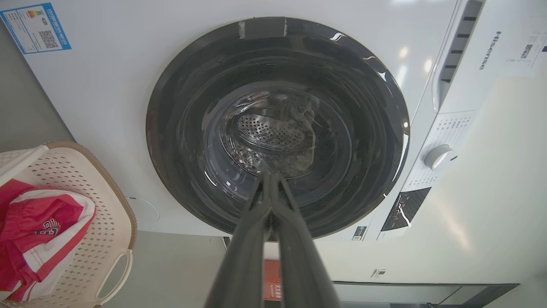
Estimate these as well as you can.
Comparing the spot at pixel (94,176) and the laundry basket at (92,240), the smaller distance from the camera belongs to the spot at pixel (94,176).
The spot at pixel (351,113) is at a depth of thirty-nine centimetres.
In terms of distance to the camera, between the spot at pixel (155,202) and the spot at pixel (88,117) the larger belongs to the spot at pixel (155,202).
The spot at pixel (403,46) appears at a camera distance of thirty-two centimetres.
The actual distance between the laundry basket at (92,240) and the spot at pixel (351,113) is close to sixty-four centimetres.
The spot at pixel (319,16) appears at a camera distance of thirty centimetres.
